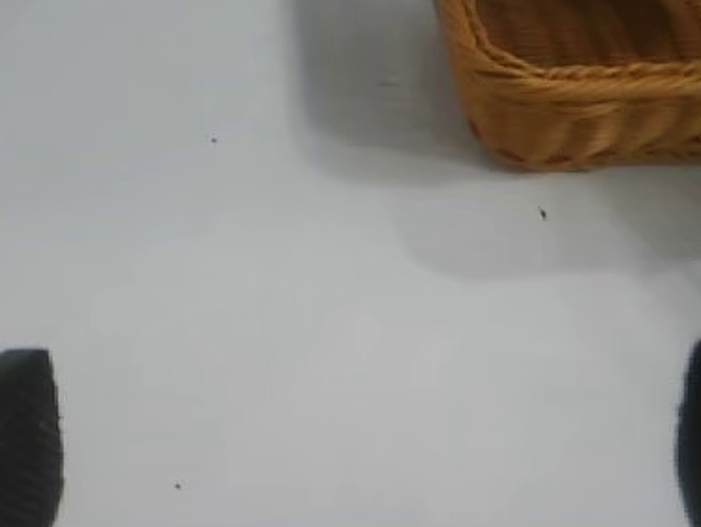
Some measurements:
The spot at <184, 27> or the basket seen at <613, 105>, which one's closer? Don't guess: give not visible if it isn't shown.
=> basket seen at <613, 105>
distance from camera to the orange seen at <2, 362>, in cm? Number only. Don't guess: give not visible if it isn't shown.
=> not visible
